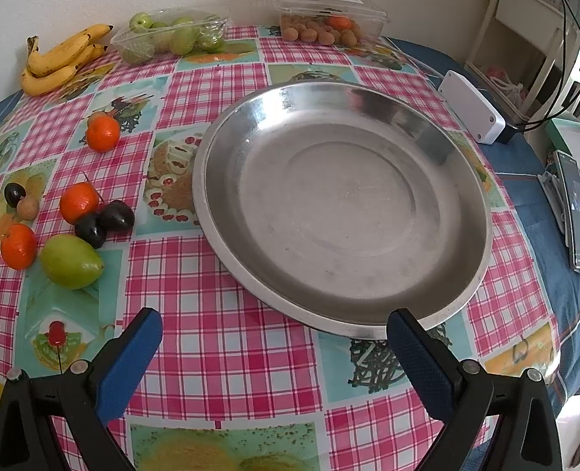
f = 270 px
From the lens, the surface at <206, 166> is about 17.0 cm away.
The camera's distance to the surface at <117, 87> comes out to 26.7 cm.
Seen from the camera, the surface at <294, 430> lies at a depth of 12.3 cm.
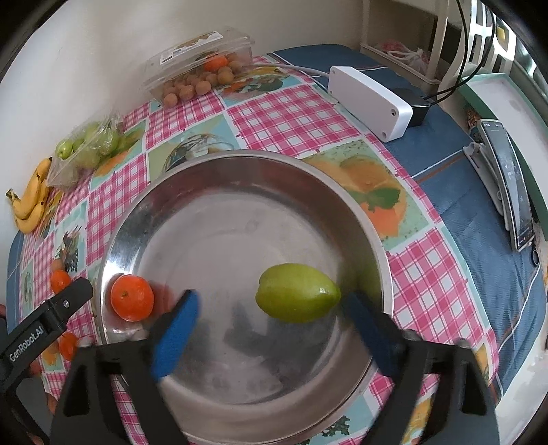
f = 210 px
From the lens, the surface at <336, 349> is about 12.7 cm away.
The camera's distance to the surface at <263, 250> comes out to 16.6 cm.
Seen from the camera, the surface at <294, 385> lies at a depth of 12.3 cm.
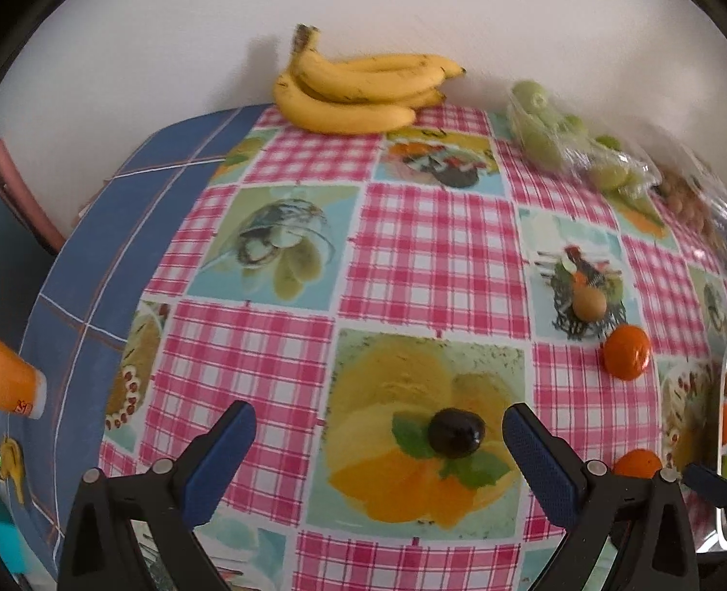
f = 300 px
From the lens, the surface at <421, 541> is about 11.2 cm away.
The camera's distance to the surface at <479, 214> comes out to 21.5 cm.
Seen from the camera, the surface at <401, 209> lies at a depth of 22.1 cm.
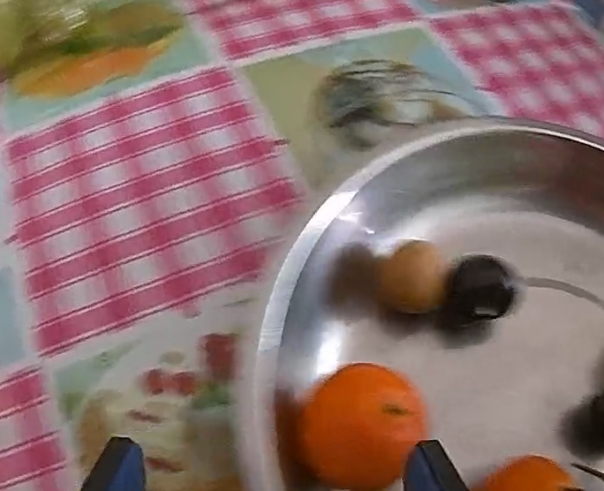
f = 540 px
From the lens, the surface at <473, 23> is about 30.7 cm away.
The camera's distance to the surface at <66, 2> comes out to 25.6 cm.
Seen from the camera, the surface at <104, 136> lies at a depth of 24.6 cm.
